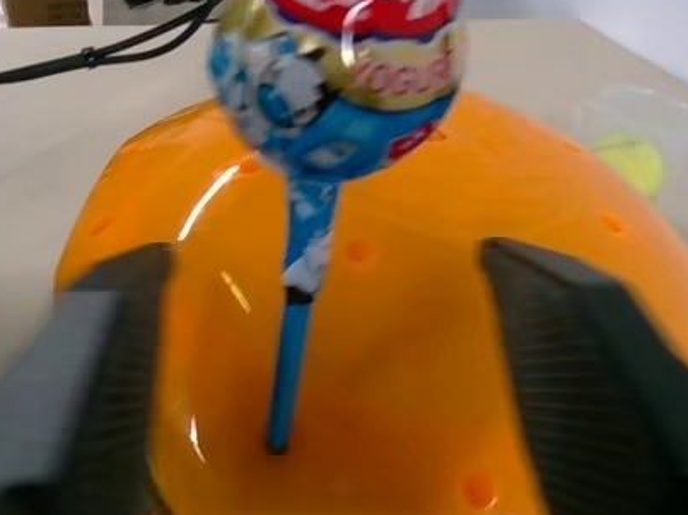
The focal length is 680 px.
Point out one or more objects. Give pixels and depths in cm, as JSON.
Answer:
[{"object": "blue stick", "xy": [296, 311], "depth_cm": 9.7}]

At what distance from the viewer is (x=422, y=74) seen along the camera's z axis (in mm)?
64

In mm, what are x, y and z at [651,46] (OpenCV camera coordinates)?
(378, -261, 832)

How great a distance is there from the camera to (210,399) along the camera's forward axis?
0.11 m

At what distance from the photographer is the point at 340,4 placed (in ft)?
0.21

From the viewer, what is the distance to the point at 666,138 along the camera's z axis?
19.86 inches

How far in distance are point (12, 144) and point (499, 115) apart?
457 millimetres

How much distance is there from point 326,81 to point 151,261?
1.91 inches

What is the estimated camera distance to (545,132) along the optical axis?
0.562 ft

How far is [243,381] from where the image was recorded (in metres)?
0.11

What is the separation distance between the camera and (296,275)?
3.60 inches

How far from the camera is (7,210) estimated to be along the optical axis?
0.45m

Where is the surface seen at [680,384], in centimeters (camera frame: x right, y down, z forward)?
(3.3, 1.3, 7.0)

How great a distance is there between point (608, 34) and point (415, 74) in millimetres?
931

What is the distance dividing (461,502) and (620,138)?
18.24 inches
